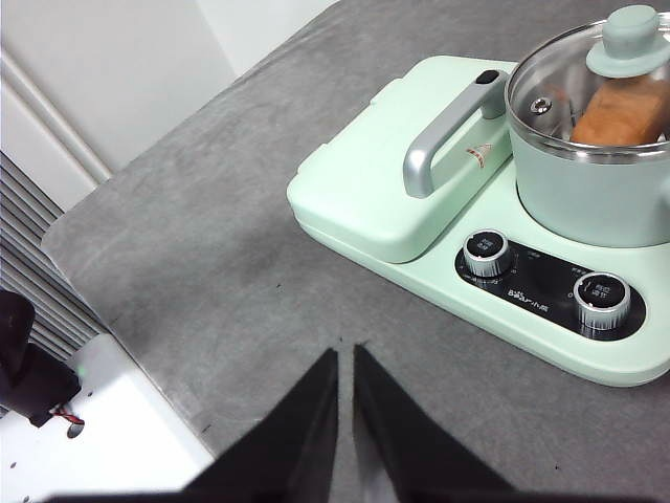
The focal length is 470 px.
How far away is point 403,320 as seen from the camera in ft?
1.40

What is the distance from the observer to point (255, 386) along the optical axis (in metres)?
0.43

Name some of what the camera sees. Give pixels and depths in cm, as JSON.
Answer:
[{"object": "orange-brown potato", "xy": [620, 112], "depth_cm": 31.3}, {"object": "white ledge", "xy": [95, 440], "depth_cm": 45.6}]

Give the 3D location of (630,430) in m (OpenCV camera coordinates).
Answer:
(0.189, 0.119, 0.311)

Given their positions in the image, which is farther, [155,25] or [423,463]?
[155,25]

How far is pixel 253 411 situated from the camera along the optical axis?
419 mm

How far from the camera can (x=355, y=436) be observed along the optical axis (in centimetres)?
12.0

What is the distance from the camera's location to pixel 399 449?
0.248 ft

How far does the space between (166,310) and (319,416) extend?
501mm

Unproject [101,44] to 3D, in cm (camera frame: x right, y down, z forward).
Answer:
(-65.0, -55.1, 127.1)

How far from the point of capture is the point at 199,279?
562 millimetres

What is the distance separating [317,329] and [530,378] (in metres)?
0.19

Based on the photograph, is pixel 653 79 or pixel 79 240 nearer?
pixel 653 79

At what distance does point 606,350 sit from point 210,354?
35.2 centimetres

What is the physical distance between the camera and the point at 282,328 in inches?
18.48

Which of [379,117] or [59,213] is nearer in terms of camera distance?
[379,117]

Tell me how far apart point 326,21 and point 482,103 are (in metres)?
0.67

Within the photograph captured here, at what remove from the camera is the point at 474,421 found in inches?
13.74
